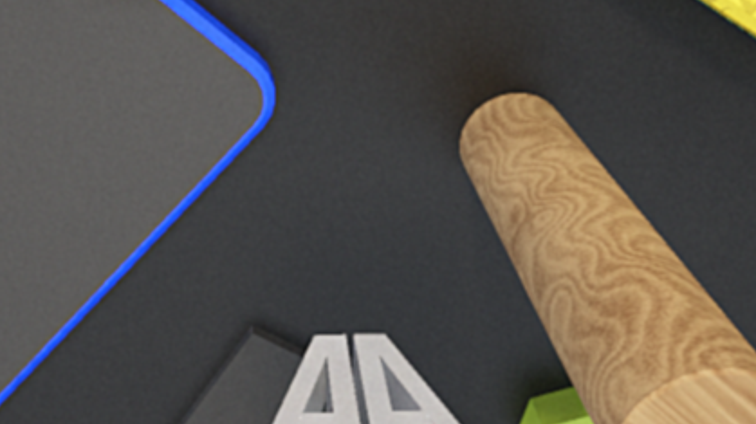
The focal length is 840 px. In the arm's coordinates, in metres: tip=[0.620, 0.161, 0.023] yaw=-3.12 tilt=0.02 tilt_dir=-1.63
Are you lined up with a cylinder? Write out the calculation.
Cylinder: at (626, 316)
Spot straight below the gripper: (310, 104)
Gap right in the image: about 0.036 m
Gap up in the image: about -0.001 m
Image right, in the arm's axes = (cos(yaw), sin(yaw)) = (cos(-3.12), sin(-3.12)) = (-1.000, -0.022)
Image up, in the arm's axes = (-sin(yaw), cos(yaw)) = (0.022, -1.000)
Move = gap right * image right + gap up * image up = 0.036 * (-1.000, -0.022) + (-0.001) * (0.022, -1.000) = (-0.036, 0.000) m
Target = tip + move = (0.620, 0.161) + (-0.036, 0.000) = (0.584, 0.161) m
Length of the move = sqrt((-0.036)^2 + 0.000^2) = 0.036 m
Lined up (within 0.02 m)? 0.036 >= 0.02, so no
